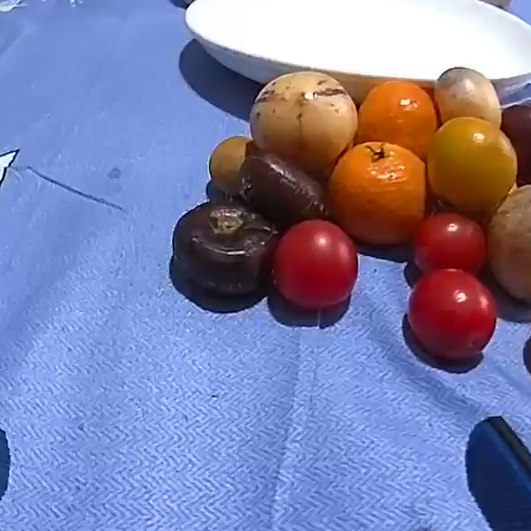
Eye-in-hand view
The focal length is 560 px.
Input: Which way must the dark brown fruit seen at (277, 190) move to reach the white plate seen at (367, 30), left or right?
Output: right
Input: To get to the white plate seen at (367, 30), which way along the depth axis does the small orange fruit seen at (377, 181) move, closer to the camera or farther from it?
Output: farther
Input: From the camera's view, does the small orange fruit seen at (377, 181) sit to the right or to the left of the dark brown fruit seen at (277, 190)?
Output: right
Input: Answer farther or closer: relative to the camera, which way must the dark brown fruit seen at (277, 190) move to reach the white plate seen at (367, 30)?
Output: farther
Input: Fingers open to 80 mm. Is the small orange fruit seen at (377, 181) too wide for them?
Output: no
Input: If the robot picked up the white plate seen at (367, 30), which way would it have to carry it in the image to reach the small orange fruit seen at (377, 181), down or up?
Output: down
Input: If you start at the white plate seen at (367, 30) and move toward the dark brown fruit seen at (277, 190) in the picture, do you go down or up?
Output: down
